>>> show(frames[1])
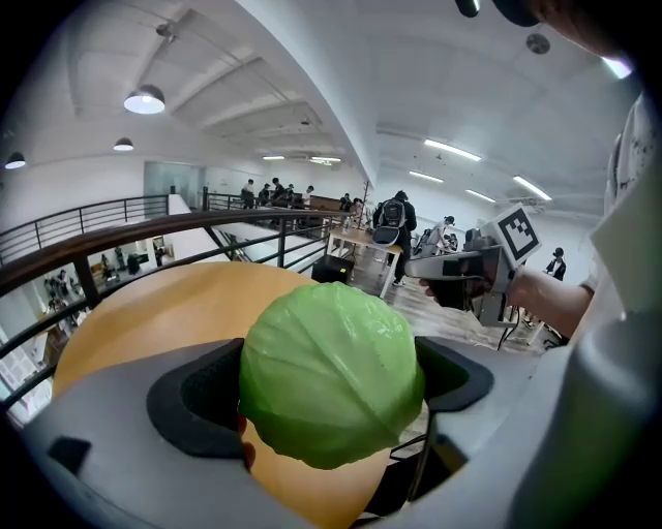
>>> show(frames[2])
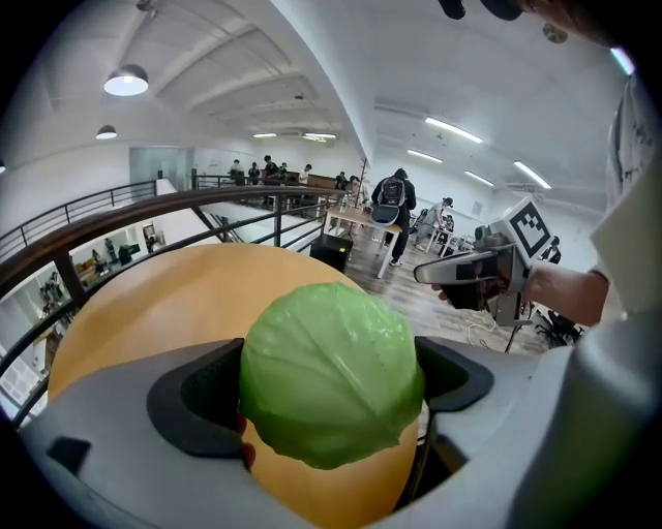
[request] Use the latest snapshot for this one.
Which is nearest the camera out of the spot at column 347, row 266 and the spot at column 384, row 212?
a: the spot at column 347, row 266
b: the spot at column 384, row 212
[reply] b
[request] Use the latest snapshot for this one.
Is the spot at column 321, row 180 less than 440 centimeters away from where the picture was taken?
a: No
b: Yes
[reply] a
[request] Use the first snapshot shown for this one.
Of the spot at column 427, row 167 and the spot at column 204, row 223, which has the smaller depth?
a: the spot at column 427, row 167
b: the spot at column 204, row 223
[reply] b
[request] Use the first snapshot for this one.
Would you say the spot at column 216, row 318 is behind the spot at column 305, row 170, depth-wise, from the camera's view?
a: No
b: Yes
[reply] a
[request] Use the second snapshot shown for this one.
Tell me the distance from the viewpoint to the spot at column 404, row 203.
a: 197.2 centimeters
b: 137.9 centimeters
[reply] a
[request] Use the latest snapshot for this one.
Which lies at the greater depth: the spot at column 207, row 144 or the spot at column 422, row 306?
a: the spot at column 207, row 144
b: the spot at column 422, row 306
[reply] a
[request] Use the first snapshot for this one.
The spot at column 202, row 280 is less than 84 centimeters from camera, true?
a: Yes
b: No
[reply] a
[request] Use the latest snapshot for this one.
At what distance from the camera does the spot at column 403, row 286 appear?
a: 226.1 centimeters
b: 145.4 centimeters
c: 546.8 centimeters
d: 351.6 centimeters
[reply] a
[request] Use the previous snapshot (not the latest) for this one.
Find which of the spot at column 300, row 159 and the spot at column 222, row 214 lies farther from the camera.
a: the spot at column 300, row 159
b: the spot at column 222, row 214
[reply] a
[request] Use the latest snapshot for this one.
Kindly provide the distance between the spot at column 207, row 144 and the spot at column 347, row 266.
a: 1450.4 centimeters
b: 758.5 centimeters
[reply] b
